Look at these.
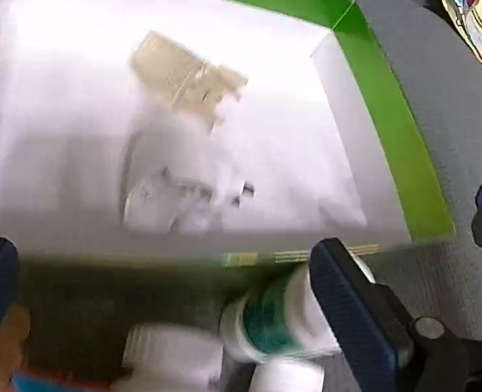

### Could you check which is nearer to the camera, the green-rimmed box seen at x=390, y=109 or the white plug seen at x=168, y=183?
The white plug

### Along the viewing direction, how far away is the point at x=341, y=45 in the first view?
About 0.305 m

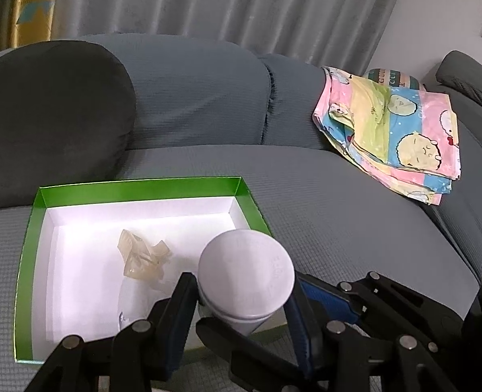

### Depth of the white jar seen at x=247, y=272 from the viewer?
About 0.091 m

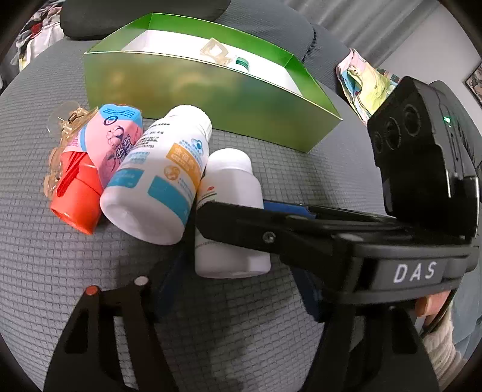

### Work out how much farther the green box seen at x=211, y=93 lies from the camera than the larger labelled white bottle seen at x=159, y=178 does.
About 0.059 m

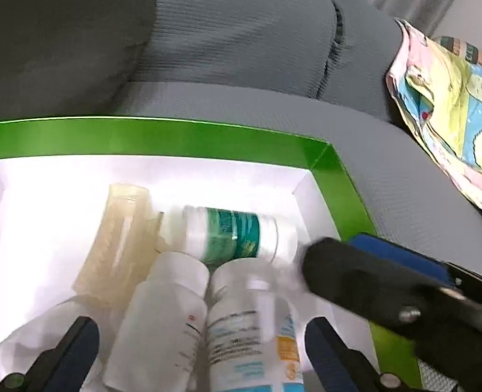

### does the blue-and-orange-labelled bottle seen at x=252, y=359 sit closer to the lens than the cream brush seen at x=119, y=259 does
Yes

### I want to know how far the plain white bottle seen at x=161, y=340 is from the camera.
About 0.122 m

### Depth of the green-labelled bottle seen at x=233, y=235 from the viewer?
About 0.179 m

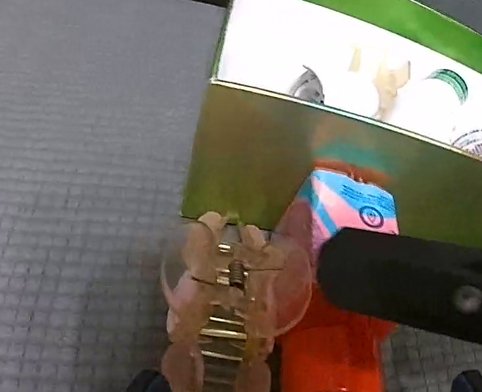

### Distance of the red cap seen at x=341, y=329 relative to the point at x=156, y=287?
About 0.071 m

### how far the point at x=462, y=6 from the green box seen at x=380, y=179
About 0.515 m

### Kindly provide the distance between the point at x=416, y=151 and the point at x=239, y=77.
About 0.142 m

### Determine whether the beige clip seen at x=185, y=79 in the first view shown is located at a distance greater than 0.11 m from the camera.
Yes

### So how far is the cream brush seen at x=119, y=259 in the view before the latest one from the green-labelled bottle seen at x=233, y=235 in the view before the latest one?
About 0.071 m

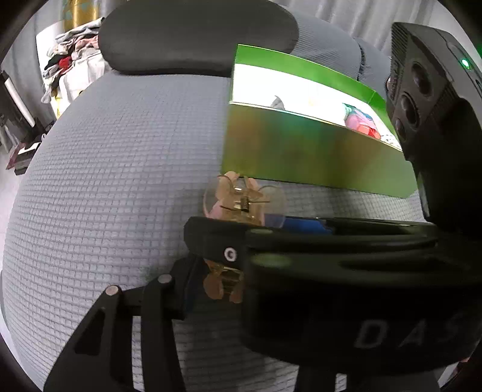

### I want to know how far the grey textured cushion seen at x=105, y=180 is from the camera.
About 0.125 m

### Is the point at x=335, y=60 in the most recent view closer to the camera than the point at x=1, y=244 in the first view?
No

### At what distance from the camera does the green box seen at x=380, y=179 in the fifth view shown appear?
About 0.149 m

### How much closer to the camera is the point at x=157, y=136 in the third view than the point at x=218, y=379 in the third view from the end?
0.029 m

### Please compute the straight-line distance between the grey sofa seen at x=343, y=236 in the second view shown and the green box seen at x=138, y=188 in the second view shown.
About 0.343 m

